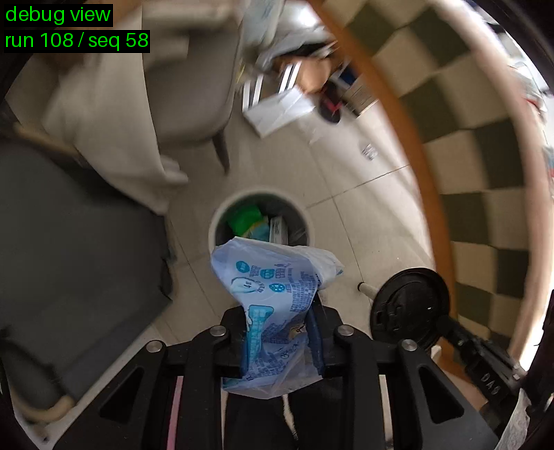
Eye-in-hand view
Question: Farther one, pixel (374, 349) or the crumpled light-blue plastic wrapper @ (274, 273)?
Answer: crumpled light-blue plastic wrapper @ (274, 273)

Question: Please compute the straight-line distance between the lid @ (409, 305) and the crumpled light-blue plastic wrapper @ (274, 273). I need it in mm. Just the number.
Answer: 199

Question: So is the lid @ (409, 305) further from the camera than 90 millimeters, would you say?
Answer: Yep

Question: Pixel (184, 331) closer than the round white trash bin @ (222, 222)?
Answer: Nope

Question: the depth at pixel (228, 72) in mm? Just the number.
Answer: 293

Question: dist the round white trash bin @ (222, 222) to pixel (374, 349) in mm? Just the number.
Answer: 460

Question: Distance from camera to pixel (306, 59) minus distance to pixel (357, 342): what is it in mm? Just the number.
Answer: 520

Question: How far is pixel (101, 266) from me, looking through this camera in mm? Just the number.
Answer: 307

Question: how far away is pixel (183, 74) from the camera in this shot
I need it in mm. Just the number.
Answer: 278

